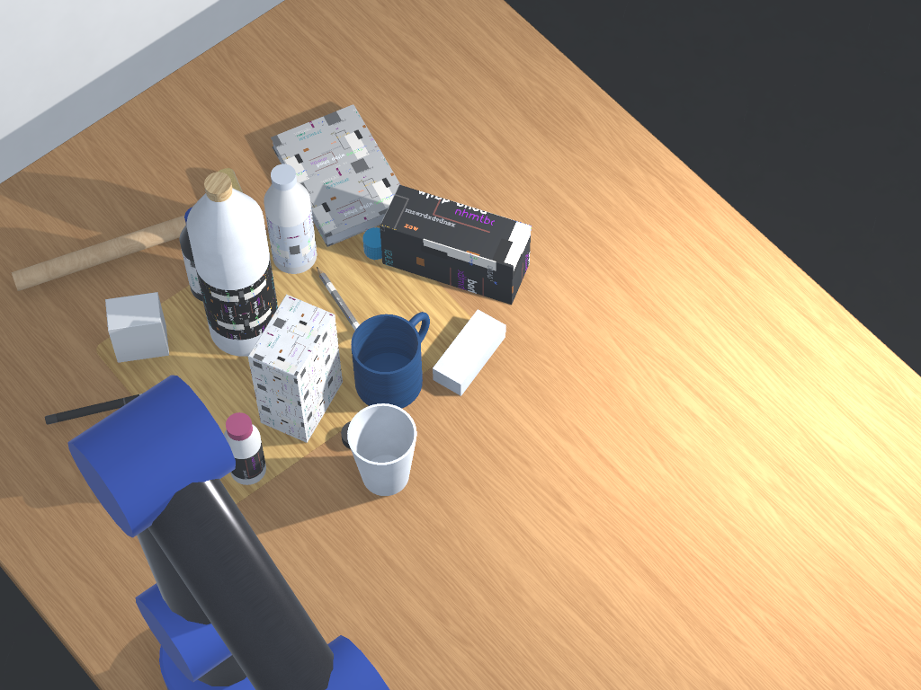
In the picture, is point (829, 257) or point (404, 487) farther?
point (829, 257)

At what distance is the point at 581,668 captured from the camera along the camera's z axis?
2351 millimetres

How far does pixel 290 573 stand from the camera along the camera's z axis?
241.3 cm

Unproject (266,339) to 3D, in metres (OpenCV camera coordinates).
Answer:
(-0.222, -0.007, 2.382)

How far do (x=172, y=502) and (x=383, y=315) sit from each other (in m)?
0.59

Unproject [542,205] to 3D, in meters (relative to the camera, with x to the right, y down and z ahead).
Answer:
(0.106, -0.179, 2.668)

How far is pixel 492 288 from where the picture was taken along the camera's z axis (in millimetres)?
2576

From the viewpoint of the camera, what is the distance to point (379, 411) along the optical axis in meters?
2.41

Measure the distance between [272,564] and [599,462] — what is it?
1.962ft

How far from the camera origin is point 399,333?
2509 mm

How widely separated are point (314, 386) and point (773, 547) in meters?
0.57

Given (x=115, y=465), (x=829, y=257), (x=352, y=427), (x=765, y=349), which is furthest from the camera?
(x=829, y=257)

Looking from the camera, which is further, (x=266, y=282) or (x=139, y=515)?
(x=266, y=282)

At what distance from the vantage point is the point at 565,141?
271.8 centimetres

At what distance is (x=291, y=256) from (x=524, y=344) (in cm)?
30.9

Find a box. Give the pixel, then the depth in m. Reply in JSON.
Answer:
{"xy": [137, 327], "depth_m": 2.492}

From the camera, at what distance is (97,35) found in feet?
9.08

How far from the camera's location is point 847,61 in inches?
147.92
